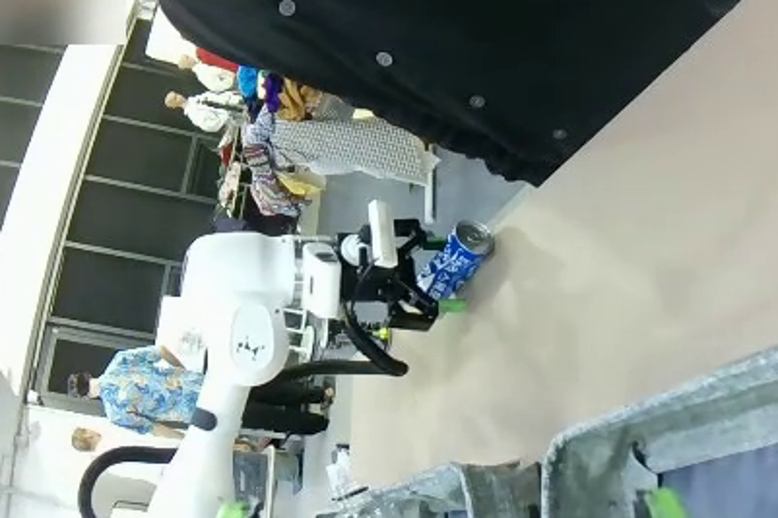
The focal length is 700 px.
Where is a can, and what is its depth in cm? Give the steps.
Location: (470, 239)
Opposite edges: (429, 295), (482, 226)
Size in the image = √((482 - 429)² + (295 - 226)²) = 87 px
True size ≈ 11.0 cm
Distance = focal length × true size / size in the image = 700 × 11.0 / 87 = 88.5 cm
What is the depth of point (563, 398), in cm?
66.5
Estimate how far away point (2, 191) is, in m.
5.041
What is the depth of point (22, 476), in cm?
497.7
